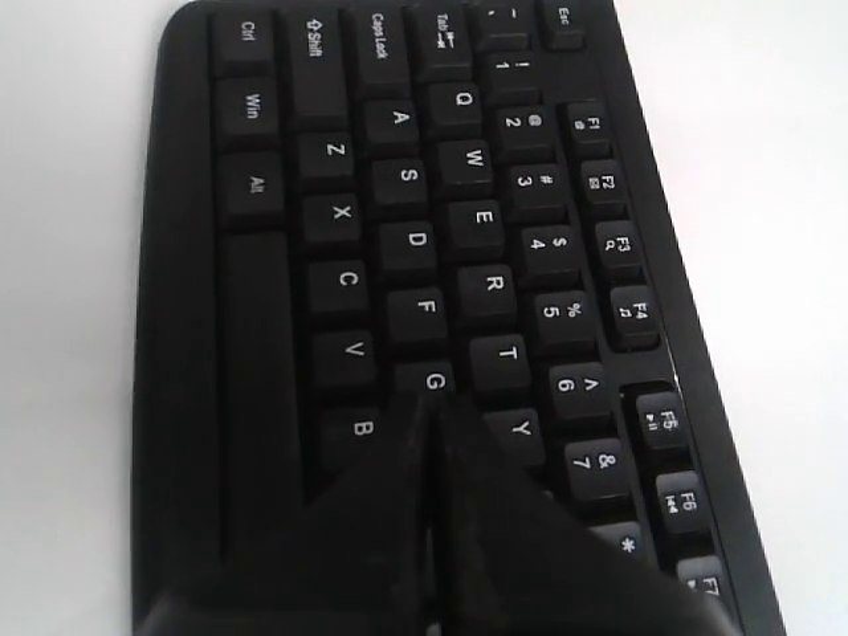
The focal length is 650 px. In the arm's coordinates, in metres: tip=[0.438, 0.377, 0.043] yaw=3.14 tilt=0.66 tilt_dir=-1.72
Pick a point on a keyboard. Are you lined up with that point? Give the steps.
Keyboard: at (404, 198)
Where the gripper would land, going straight down: (410, 478)
Error right in the picture: about -0.002 m
Error up in the picture: about 0.072 m
Picture right, in the arm's axes = (cos(yaw), sin(yaw)) = (cos(3.14), sin(3.14)) = (-1.000, 0.002)
Picture up, in the arm's axes = (-sin(yaw), cos(yaw)) = (-0.002, -1.000)
Move = error right * picture right + error up * picture up = -0.002 * (-1.000, 0.002) + 0.072 * (-0.002, -1.000) = (0.002, -0.072) m
Target = tip + move = (0.438, 0.377) + (0.002, -0.072) = (0.440, 0.305) m
Length of the move = sqrt(0.002^2 + (-0.072)^2) = 0.072 m
Lined up (within 0.02 m)? 0.072 >= 0.02, so no
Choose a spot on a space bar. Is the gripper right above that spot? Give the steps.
Space bar: at (263, 477)
Where the gripper would land, going straight down: (410, 478)
Error right in the picture: about -0.033 m
Error up in the picture: about 0.000 m
Picture right, in the arm's axes = (cos(yaw), sin(yaw)) = (cos(3.14), sin(3.14)) = (-1.000, 0.002)
Picture up, in the arm's axes = (-sin(yaw), cos(yaw)) = (-0.002, -1.000)
Move = error right * picture right + error up * picture up = -0.033 * (-1.000, 0.002) + 0.000 * (-0.002, -1.000) = (0.033, 0.000) m
Target = tip + move = (0.438, 0.377) + (0.033, 0.000) = (0.471, 0.377) m
Length of the move = sqrt(0.033^2 + 0.000^2) = 0.033 m
Lined up (within 0.02 m)? 0.033 >= 0.02, so no
